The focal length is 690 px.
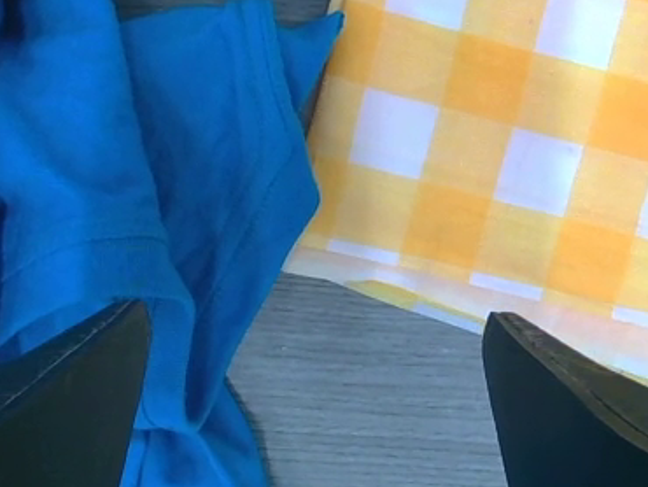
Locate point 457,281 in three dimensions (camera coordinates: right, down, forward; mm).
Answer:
(47, 13, 238)

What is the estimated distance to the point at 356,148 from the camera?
0.229 m

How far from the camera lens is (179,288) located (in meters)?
0.191

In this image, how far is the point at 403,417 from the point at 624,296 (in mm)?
90

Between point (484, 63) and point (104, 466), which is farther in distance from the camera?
point (484, 63)

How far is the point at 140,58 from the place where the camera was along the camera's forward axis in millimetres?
205

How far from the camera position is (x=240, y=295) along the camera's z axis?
0.714 ft

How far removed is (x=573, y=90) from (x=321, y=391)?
0.449 feet

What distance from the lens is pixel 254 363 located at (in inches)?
9.79

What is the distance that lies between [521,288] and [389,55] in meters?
0.092

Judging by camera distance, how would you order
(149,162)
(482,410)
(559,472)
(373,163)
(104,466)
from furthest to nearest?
(482,410) > (373,163) > (149,162) > (104,466) > (559,472)

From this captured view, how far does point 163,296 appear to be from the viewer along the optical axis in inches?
7.54

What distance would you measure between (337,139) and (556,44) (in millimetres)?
79

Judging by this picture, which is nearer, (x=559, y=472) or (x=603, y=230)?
(x=559, y=472)

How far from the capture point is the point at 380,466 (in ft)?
0.836

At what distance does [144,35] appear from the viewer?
0.206 meters

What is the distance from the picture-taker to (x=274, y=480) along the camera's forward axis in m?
0.256

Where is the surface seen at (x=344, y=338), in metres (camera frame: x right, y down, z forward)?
(0.007, 0.034, 0.247)

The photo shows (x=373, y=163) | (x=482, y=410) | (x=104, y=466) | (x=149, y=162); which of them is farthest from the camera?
(x=482, y=410)

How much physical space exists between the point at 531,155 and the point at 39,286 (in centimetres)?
16.1

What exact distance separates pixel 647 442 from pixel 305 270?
0.166 metres

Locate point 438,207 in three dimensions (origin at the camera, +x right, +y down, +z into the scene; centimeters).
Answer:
(3.9, -1.2, 23.4)

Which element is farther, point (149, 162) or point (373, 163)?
point (373, 163)
